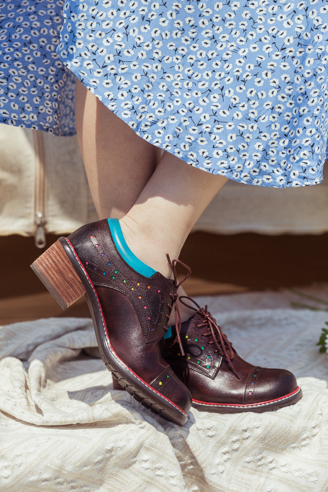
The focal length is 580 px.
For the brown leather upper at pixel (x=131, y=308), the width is 0.088 m.
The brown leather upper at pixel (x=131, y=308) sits 0.673 m from the camera.
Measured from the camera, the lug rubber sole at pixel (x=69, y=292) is 0.680 m away.
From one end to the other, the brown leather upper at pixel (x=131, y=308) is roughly 0.248 m.
